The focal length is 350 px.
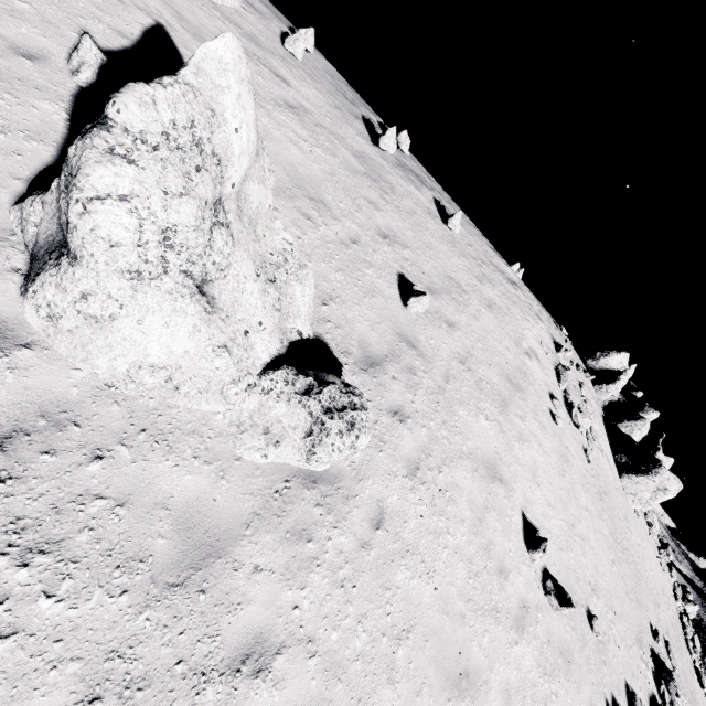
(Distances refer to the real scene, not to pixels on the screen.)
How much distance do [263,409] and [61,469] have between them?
208 centimetres

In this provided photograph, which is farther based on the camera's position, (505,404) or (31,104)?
(505,404)

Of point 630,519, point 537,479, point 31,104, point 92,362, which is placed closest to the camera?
point 92,362

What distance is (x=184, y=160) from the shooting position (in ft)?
11.1

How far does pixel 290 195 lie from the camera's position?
24.7ft

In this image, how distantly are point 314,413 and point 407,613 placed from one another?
339cm

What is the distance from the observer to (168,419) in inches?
161

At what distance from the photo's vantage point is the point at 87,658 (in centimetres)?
288

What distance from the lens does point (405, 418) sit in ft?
23.5

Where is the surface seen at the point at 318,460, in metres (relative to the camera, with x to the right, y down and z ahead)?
(-0.48, 1.49, 4.90)

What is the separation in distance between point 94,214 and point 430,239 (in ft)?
33.8

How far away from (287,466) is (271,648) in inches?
76.9

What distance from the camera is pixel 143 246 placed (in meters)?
3.29

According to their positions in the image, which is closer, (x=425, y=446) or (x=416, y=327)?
(x=425, y=446)

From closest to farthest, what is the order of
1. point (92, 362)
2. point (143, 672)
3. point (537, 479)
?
1. point (143, 672)
2. point (92, 362)
3. point (537, 479)

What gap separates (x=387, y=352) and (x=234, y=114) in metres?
5.04

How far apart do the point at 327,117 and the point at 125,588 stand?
11.8 m

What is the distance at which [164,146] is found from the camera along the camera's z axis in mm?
3201

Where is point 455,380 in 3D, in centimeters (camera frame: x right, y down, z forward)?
(267, 71, 924)

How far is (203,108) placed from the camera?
3.47m

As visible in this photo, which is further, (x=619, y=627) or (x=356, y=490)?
(x=619, y=627)

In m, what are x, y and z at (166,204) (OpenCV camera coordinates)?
(-1.74, -1.38, 3.28)

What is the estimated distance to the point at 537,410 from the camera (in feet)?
42.4
